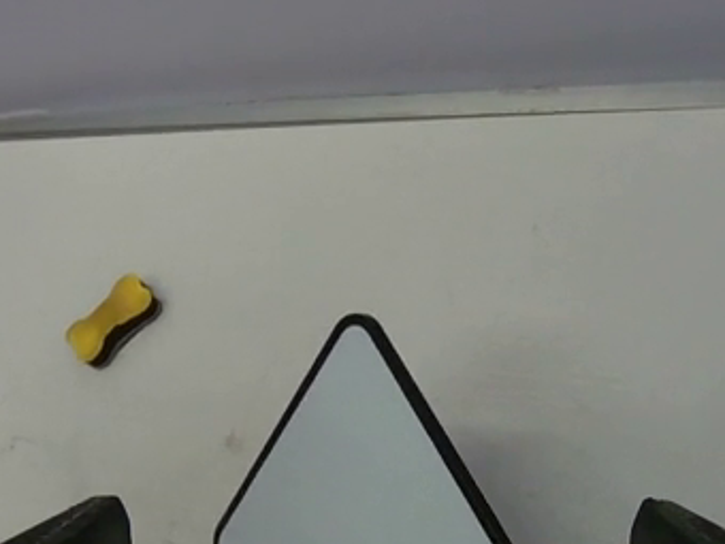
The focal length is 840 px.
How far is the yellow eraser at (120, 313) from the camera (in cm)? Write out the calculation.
Physical size ≈ 7.5 cm
Edges: (77, 357), (148, 286)
Apparent size = sqrt((148 - 77)^2 + (357 - 286)^2) = 100 px
Distance = focal length * physical size / apparent size = 840 * 7.5 / 100 = 63.0 cm
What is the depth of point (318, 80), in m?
0.66
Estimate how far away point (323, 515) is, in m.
0.41
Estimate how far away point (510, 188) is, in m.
0.56
